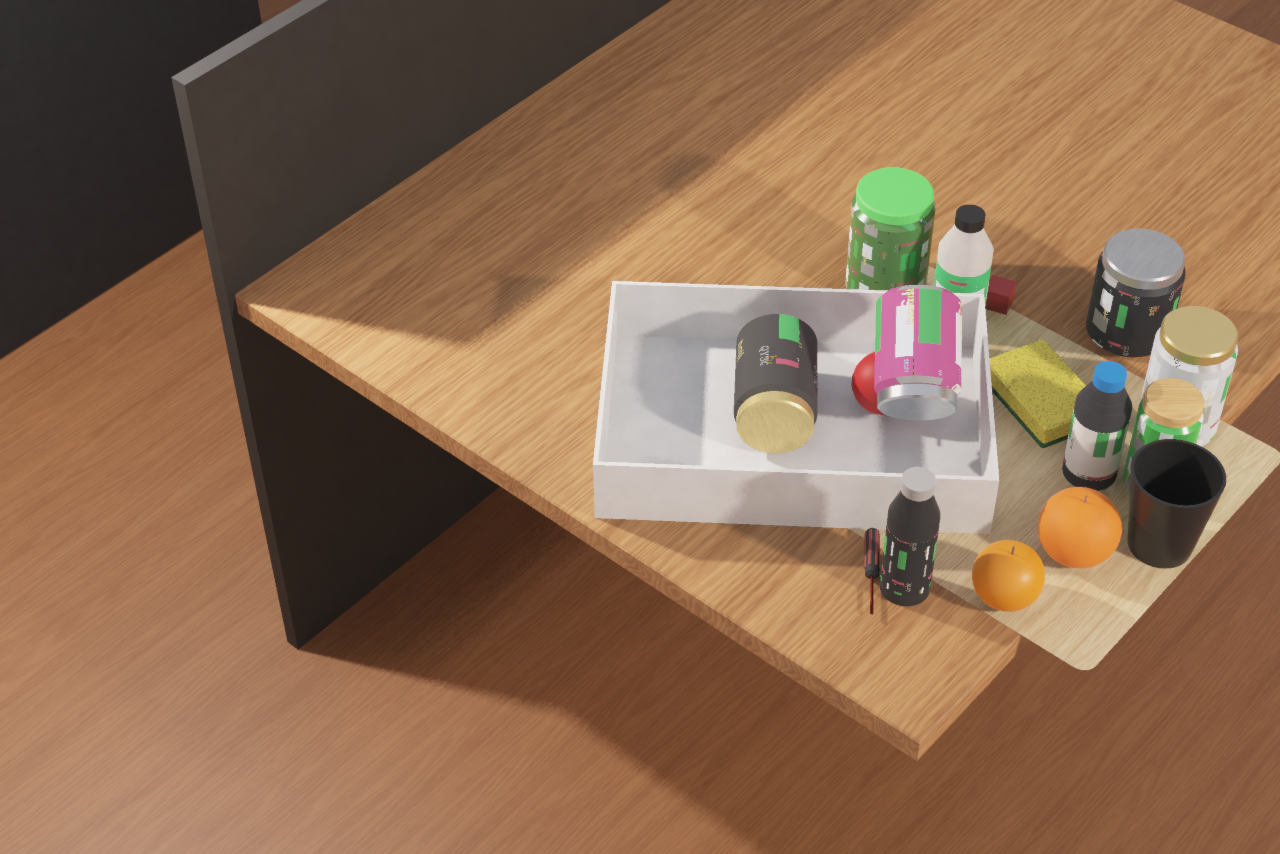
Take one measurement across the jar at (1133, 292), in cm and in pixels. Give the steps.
Real size ≈ 8.6 cm
Opposite edges: (1094, 283), (1178, 303)
Apparent size = √((1178 - 1094)² + (303 - 283)²) = 86 px
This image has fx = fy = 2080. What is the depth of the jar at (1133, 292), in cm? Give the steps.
Distance = focal length × real size / apparent size = 2080 × 8.6 / 86 = 208.0 cm
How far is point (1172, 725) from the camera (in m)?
2.58
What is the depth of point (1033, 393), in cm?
208.6
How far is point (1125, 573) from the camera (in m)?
1.96
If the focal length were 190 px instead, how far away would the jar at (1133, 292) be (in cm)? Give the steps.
Distance = focal length × real size / apparent size = 190 × 8.6 / 86 = 19.0 cm
